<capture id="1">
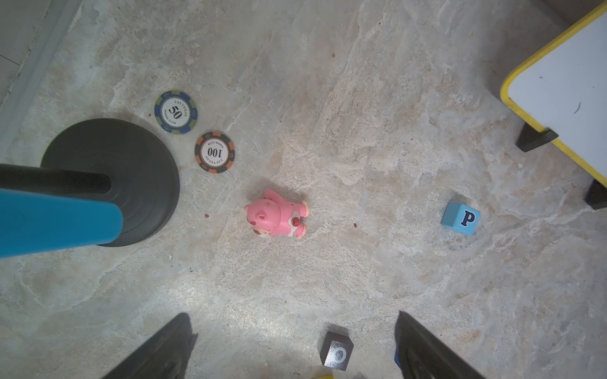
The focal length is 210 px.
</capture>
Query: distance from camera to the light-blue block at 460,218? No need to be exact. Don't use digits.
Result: twenty-four centimetres
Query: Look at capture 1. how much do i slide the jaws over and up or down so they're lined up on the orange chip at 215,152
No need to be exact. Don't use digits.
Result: left: eight centimetres, up: three centimetres
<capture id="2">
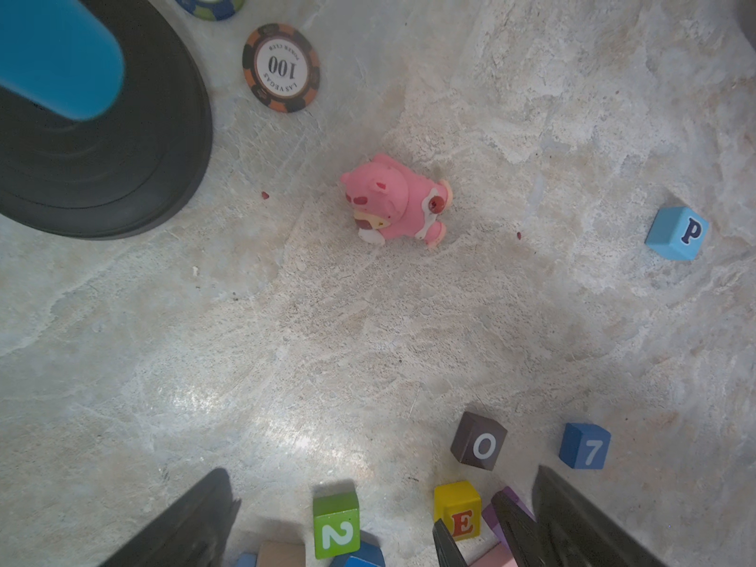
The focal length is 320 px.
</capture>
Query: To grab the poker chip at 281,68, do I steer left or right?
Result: left
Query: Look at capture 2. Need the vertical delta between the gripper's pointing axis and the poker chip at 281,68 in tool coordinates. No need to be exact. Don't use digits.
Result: up: eleven centimetres
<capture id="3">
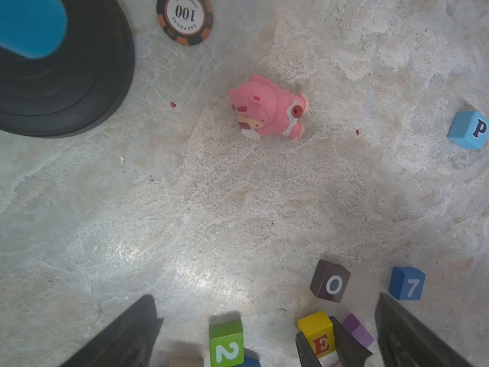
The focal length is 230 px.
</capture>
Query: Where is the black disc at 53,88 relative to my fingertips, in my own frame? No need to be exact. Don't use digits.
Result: left: thirteen centimetres, up: seven centimetres, forward: nine centimetres
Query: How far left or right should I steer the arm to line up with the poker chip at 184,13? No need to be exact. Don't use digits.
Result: left: six centimetres
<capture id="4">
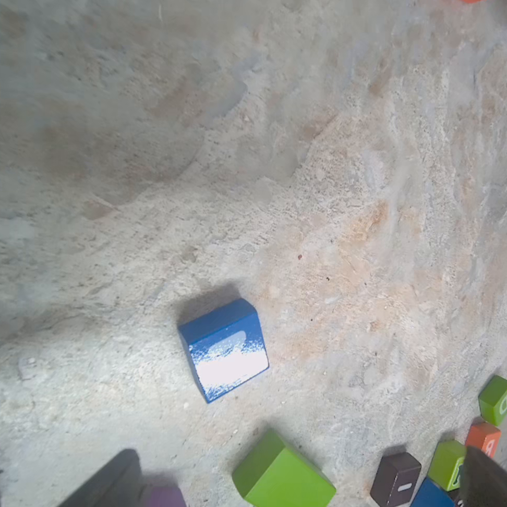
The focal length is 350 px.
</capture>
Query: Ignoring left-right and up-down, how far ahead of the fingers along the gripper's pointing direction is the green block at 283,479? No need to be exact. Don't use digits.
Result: five centimetres
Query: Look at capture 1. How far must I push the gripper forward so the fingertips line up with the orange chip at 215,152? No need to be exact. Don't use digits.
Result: fifteen centimetres
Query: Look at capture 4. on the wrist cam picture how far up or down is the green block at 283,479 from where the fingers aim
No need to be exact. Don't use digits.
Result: down: eight centimetres
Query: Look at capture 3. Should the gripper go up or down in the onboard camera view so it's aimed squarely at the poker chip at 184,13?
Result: up
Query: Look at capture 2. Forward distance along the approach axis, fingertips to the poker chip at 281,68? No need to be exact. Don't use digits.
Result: fourteen centimetres
